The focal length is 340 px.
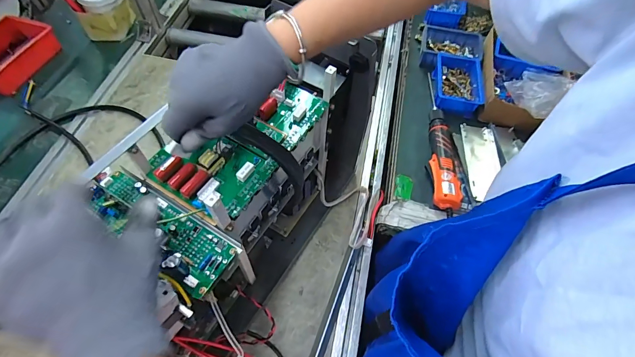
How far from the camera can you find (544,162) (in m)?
0.22

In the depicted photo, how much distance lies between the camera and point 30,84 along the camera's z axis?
767 millimetres

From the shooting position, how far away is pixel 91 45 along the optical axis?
2.804ft

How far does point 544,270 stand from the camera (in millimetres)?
193

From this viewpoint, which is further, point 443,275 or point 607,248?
point 443,275

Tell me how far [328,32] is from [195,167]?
20.3cm

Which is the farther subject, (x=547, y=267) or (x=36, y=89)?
(x=36, y=89)

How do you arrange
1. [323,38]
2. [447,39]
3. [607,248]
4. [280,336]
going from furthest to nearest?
[447,39], [280,336], [323,38], [607,248]

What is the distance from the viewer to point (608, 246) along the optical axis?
160 millimetres

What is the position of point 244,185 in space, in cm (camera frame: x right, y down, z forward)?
(-8.4, 0.8, 38.6)

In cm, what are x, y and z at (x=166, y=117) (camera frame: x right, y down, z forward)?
(-14.1, -5.7, 31.4)

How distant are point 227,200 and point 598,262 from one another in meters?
0.32

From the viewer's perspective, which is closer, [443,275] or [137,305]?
[137,305]

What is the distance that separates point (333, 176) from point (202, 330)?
1.164 feet

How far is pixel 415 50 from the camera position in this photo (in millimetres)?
874

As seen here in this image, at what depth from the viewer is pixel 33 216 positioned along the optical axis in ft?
0.74

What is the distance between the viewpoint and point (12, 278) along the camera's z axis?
0.647 ft

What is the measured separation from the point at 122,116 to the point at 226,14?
46.5 centimetres

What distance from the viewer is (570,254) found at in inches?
7.03

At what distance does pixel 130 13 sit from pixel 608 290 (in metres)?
1.07

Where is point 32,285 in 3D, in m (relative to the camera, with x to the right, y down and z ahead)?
(-0.167, 0.063, 0.197)

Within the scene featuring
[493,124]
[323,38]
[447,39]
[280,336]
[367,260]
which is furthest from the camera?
[447,39]

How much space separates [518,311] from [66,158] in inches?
31.92
